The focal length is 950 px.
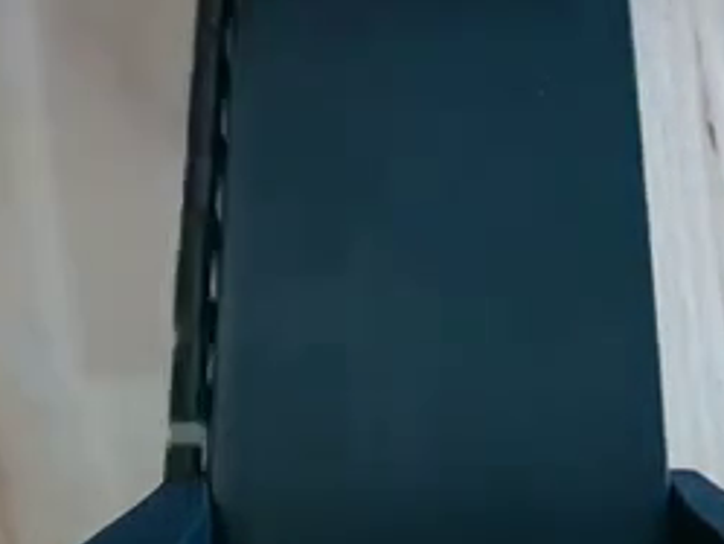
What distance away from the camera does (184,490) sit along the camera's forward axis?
0.307 feet

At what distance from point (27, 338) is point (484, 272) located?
0.349 ft

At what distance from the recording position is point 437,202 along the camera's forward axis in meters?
0.10

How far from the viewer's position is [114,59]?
0.625 feet

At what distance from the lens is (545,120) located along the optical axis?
0.347 ft

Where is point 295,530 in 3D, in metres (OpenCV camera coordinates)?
(-0.006, 0.025, 0.087)

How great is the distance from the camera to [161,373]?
0.17 m

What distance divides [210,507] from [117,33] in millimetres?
129

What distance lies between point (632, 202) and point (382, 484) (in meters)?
0.04

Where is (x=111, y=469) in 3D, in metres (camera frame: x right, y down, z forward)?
(-0.045, 0.036, 0.166)

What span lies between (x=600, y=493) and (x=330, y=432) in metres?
0.03

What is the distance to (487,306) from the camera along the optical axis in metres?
0.10

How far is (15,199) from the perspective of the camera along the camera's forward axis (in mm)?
182

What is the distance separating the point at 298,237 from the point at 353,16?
0.03 meters

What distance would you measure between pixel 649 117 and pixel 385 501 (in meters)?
0.12

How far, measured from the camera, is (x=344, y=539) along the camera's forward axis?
0.285 ft

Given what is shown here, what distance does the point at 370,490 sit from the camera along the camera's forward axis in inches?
3.51

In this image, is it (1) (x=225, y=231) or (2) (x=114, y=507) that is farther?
(2) (x=114, y=507)

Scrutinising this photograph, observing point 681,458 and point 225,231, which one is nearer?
point 225,231

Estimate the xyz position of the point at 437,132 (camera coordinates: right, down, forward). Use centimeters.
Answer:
(0.8, -1.5, 10.4)
